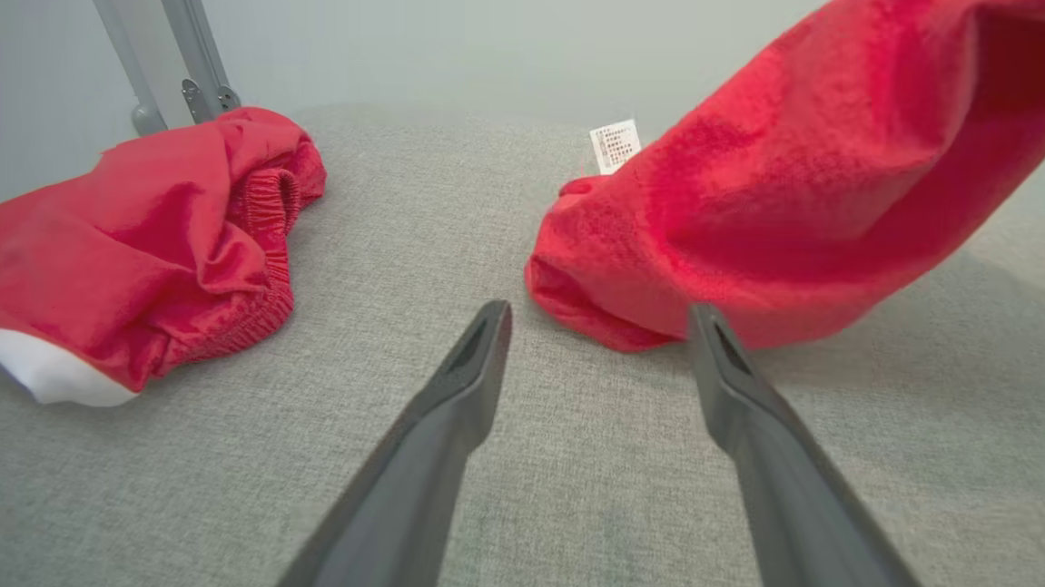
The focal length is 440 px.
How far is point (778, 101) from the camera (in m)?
0.148
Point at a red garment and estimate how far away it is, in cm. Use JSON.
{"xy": [821, 182], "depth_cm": 13.6}
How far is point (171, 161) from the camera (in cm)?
18.3
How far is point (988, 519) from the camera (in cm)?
16.0
